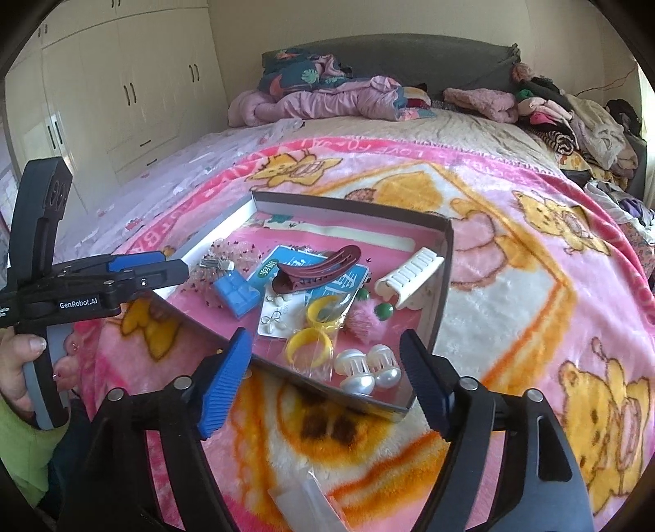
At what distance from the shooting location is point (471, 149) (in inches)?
24.66

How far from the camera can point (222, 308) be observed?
250 mm

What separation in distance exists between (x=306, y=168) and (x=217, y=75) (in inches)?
107.82

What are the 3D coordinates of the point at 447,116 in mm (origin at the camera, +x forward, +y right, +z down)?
(1070, 668, -834)

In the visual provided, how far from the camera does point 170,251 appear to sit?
1.203ft

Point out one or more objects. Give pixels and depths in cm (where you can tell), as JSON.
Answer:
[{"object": "small blue case", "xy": [237, 297], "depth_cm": 23.1}, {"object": "clear plastic packet", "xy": [307, 508]}, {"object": "shallow grey box", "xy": [444, 262], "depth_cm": 23.0}]

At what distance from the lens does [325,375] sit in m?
0.166

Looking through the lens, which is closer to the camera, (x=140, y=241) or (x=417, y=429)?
(x=417, y=429)

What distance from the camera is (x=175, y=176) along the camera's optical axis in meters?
0.730

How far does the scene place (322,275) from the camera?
0.259 m

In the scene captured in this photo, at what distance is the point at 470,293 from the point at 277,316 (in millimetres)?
197

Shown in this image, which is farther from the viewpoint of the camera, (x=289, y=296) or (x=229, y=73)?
(x=229, y=73)

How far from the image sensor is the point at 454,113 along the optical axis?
3.639 feet

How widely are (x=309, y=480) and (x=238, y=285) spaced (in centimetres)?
18.7

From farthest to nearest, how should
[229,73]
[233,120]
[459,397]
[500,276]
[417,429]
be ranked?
[229,73]
[233,120]
[500,276]
[417,429]
[459,397]

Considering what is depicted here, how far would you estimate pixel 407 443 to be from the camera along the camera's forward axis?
141 mm

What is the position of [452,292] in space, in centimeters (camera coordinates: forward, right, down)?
(23.8, 13.3, 2.5)

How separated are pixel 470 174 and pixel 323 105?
3.342ft
